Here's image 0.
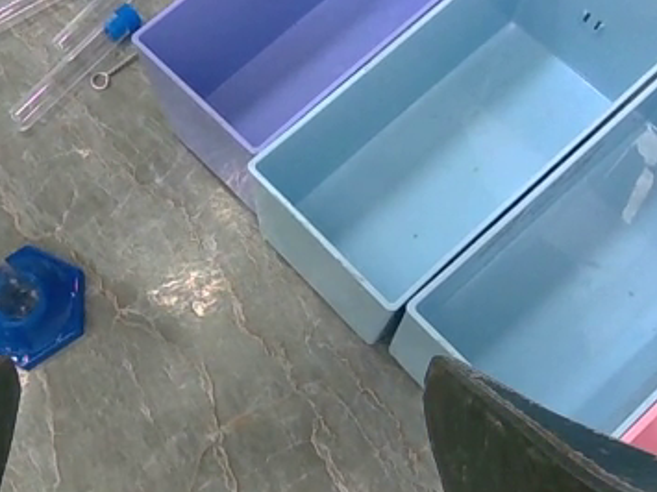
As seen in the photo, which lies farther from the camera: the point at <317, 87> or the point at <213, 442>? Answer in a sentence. As for the point at <317, 87> and the point at <213, 442>, the farther away is the point at <317, 87>.
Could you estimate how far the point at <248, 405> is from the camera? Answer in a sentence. The camera is separated from the point at <248, 405> by 30.3 centimeters.
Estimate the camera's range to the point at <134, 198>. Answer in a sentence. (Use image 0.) The distance between the lens and the point at <134, 198> is 33.5 centimeters.
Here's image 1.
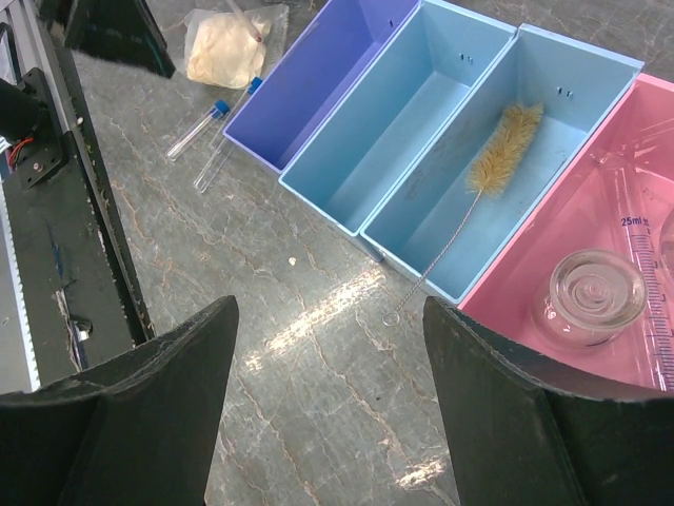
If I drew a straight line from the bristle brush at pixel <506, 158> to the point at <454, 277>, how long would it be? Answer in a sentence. The direct distance between the bristle brush at pixel <506, 158> and the point at <454, 277> works out to 8.8 centimeters.
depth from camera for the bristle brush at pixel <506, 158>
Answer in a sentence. The bristle brush at pixel <506, 158> sits 27.0 centimeters from the camera.
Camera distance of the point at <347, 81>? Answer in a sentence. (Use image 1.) The point at <347, 81> has a depth from the camera of 38.1 centimeters.
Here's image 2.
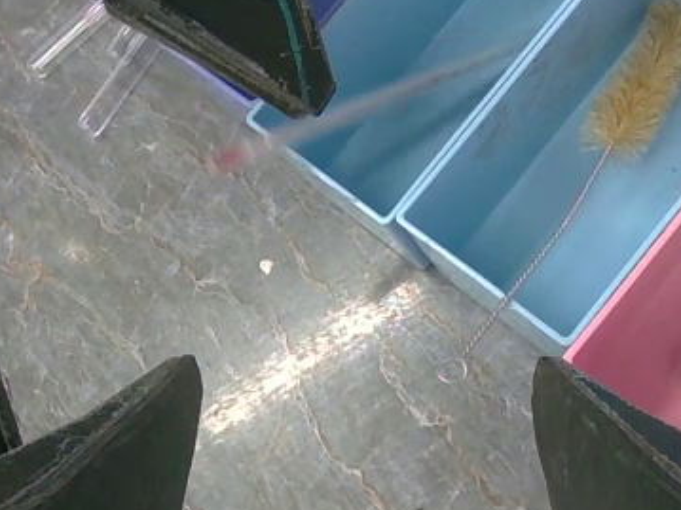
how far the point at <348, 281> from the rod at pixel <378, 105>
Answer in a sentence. As the crow flies, the point at <348, 281> to the rod at pixel <378, 105> is 8.4 centimeters.
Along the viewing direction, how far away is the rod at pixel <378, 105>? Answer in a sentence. The camera is separated from the rod at pixel <378, 105> by 34.8 centimeters.
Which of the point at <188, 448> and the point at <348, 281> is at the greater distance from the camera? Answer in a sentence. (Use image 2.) Between the point at <188, 448> and the point at <348, 281>, the object deeper in the scene is the point at <348, 281>.
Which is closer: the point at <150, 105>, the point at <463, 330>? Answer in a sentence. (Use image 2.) Of the point at <150, 105> and the point at <463, 330>, the lower depth value goes to the point at <463, 330>.
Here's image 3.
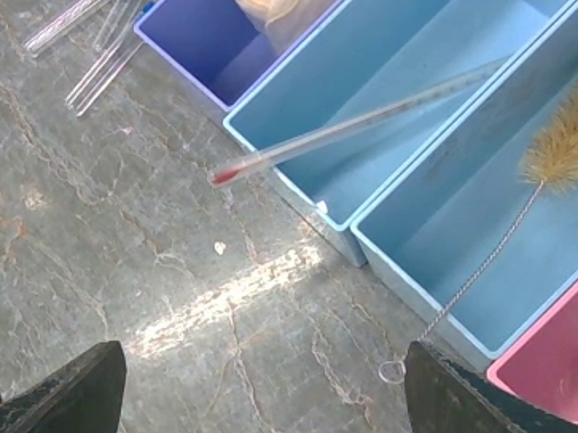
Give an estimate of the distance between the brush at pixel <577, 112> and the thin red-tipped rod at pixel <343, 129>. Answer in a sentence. As the crow flies, the brush at pixel <577, 112> to the thin red-tipped rod at pixel <343, 129> is 10.0 centimeters.
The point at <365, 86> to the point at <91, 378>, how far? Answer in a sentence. Measured point to point, the point at <365, 86> and the point at <91, 378> are 25.3 centimeters apart.
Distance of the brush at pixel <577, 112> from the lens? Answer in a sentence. The brush at pixel <577, 112> is at a depth of 27.4 centimeters.
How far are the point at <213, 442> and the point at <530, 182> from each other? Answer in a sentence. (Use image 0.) A straight line from the point at <213, 442> to the point at <530, 182> would be 16.0 centimeters long.
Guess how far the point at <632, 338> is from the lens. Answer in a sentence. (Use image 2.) By my estimate, the point at <632, 338> is 28.4 centimeters from the camera.
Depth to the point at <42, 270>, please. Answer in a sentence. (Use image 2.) The distance between the lens and the point at <42, 270> is 39.3 centimeters.
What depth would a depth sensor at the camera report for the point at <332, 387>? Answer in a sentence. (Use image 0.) The point at <332, 387> sits 30.7 centimeters from the camera.
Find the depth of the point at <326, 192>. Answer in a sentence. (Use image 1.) The distance from the camera to the point at <326, 192> is 33.7 centimeters.
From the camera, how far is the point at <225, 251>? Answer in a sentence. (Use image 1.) From where the picture was taken, the point at <225, 251> is about 37.8 centimeters away.
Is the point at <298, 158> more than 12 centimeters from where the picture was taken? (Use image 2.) yes
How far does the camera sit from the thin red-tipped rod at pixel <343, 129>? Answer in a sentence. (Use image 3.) The depth of the thin red-tipped rod at pixel <343, 129> is 27.5 centimeters.
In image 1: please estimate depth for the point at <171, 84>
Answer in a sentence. Looking through the camera, the point at <171, 84> is about 47.4 centimeters away.
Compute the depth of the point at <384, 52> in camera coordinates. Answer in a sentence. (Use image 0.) The range from the camera to the point at <384, 52> is 27.7 centimeters.
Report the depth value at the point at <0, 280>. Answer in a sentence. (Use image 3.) The distance from the camera to the point at <0, 280> comes out to 36.3 centimeters.
